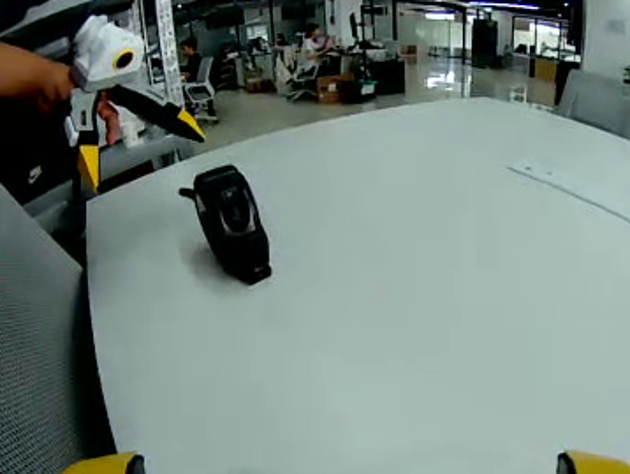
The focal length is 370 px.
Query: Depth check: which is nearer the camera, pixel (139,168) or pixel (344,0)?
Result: Pixel (139,168).
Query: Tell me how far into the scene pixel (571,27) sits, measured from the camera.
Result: 164.0 inches.
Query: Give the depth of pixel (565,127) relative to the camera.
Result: 30.2 inches.
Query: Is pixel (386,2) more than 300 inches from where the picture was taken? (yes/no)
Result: No.
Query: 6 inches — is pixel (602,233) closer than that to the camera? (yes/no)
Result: No.
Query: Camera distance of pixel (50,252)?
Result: 13.7 inches.
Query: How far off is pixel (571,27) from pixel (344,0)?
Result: 144.2 inches.
